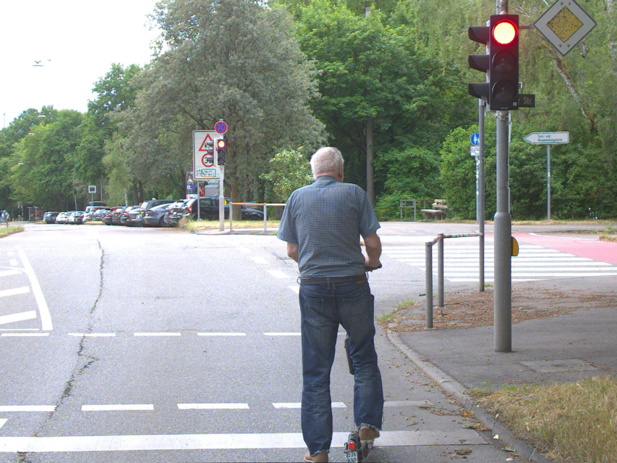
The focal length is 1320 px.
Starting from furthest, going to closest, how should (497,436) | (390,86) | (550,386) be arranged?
(390,86), (550,386), (497,436)

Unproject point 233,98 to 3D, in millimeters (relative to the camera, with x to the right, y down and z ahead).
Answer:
(-2828, -4983, 49946)

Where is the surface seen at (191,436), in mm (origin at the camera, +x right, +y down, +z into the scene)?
(-762, 1328, 8591)

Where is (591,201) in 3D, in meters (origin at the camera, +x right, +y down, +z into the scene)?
(9.51, -0.98, 44.67)

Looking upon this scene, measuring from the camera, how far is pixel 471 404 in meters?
9.69

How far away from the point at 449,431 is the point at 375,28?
53145 millimetres

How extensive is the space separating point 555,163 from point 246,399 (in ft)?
115

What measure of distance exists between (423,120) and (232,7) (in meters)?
14.3

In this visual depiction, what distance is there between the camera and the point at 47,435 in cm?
856

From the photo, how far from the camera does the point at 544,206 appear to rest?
44671mm

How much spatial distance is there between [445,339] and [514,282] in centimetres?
855

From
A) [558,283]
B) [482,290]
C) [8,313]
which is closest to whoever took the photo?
[8,313]

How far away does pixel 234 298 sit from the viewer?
741 inches

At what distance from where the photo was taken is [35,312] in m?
16.7

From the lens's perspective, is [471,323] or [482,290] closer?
[471,323]

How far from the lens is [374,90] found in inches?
2387

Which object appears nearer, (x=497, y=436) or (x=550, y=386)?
(x=497, y=436)

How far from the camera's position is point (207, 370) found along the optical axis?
11850 mm

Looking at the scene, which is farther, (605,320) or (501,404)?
(605,320)

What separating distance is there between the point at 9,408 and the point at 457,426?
326 centimetres

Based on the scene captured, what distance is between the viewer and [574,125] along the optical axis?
44.2m

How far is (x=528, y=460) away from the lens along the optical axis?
306 inches

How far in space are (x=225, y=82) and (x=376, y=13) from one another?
74.8ft
